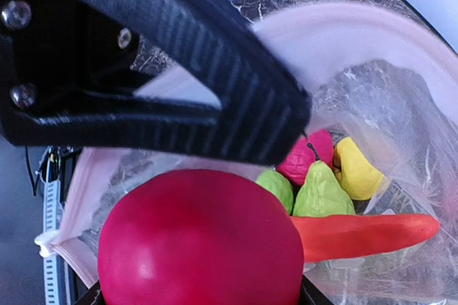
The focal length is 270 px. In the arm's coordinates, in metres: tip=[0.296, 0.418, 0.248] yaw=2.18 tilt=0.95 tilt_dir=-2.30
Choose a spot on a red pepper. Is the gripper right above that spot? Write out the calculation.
Red pepper: pixel (335, 236)
Where the gripper would land: (204, 288)
Gap right in the image ≈ 0.066 m
Gap up in the image ≈ 0.025 m
Image right, in the arm's axes = (cos(yaw), sin(yaw)) = (cos(2.18), sin(2.18)) = (-0.572, 0.820)
Image up, in the arm's axes = (-sin(yaw), cos(yaw)) = (-0.820, -0.572)
Move = gap right × image right + gap up × image up = 0.066 × (-0.572, 0.820) + 0.025 × (-0.820, -0.572) = (-0.058, 0.040) m
Target = tip + move = (0.296, 0.418) + (-0.058, 0.040) = (0.238, 0.458) m
Distance to move = √((-0.058)² + 0.040²) = 0.070 m
Lined up (within 0.02 m)? 0.070 ≥ 0.02, so no
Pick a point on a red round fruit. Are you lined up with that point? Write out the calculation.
Red round fruit: pixel (200, 251)
Where the gripper would land: (204, 288)
Gap right in the image ≈ 0.011 m
Gap up in the image ≈ 0.011 m
Image right, in the arm's axes = (cos(yaw), sin(yaw)) = (cos(2.18), sin(2.18)) = (-0.572, 0.820)
Image up, in the arm's axes = (-sin(yaw), cos(yaw)) = (-0.820, -0.572)
Move = gap right × image right + gap up × image up = 0.011 × (-0.572, 0.820) + 0.011 × (-0.820, -0.572) = (-0.015, 0.003) m
Target = tip + move = (0.296, 0.418) + (-0.015, 0.003) = (0.281, 0.421) m
Distance to move = √((-0.015)² + 0.003²) = 0.015 m
Lined up (within 0.02 m)? 0.015 < 0.02, so yes
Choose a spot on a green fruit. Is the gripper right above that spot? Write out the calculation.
Green fruit: pixel (271, 180)
Where the gripper would land: (204, 288)
Gap right in the image ≈ 0.020 m
Gap up in the image ≈ 0.102 m
Image right, in the arm's axes = (cos(yaw), sin(yaw)) = (cos(2.18), sin(2.18)) = (-0.572, 0.820)
Image up, in the arm's axes = (-sin(yaw), cos(yaw)) = (-0.820, -0.572)
Move = gap right × image right + gap up × image up = 0.020 × (-0.572, 0.820) + 0.102 × (-0.820, -0.572) = (-0.095, -0.042) m
Target = tip + move = (0.296, 0.418) + (-0.095, -0.042) = (0.201, 0.376) m
Distance to move = √((-0.095)² + (-0.042)²) = 0.104 m
Lined up (within 0.02 m)? 0.104 ≥ 0.02, so no
